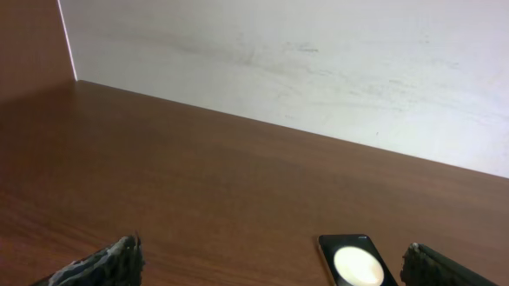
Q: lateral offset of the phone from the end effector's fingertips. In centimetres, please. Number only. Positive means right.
8.8
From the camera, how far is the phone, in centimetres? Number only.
31.0
